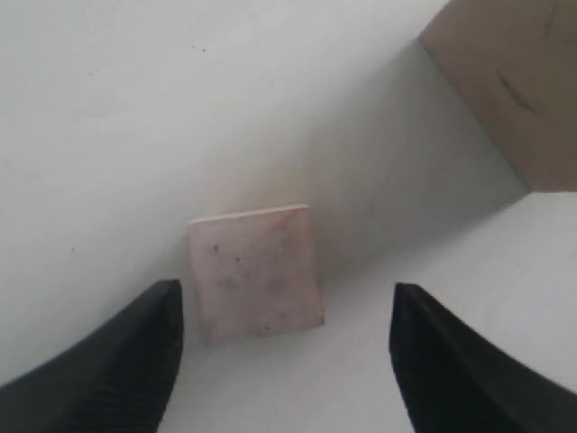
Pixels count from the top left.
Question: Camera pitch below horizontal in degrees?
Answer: about 88 deg

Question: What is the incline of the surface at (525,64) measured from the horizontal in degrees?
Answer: about 90 deg

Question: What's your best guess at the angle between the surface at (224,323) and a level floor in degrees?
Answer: about 1 deg

